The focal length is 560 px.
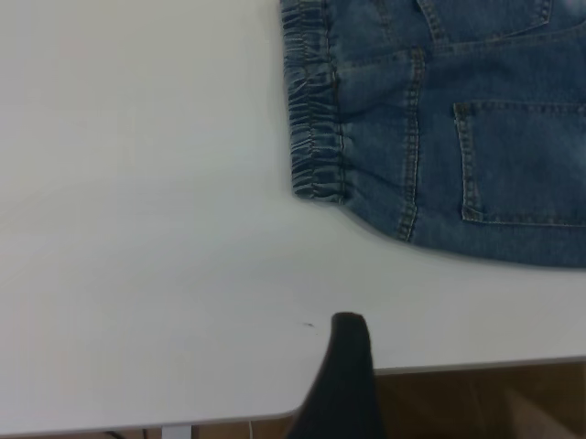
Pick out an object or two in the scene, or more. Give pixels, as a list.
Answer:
- dark ruched elastic waistband [316,111]

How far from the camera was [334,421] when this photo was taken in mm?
85

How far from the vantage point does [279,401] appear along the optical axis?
328 mm

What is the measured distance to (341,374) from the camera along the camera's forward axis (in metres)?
0.10

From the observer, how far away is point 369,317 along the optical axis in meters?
0.35

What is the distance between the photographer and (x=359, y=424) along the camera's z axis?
0.08 meters

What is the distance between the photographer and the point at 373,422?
0.279 feet
